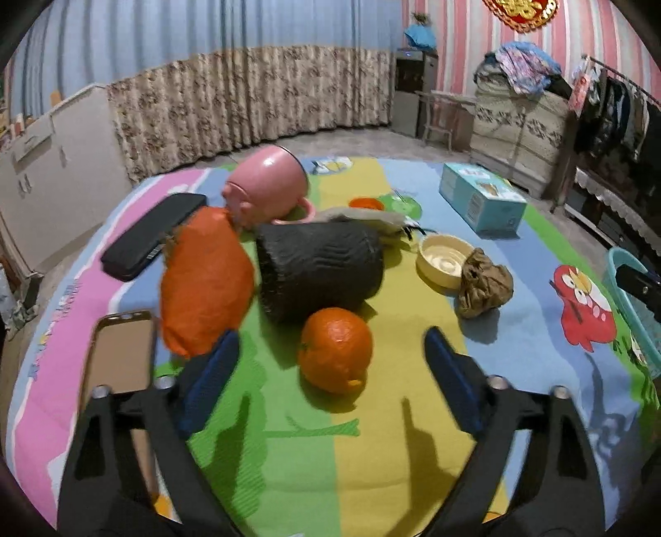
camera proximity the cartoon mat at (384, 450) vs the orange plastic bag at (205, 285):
cartoon mat
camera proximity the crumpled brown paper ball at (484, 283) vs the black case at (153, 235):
crumpled brown paper ball
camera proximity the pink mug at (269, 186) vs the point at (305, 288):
point at (305, 288)
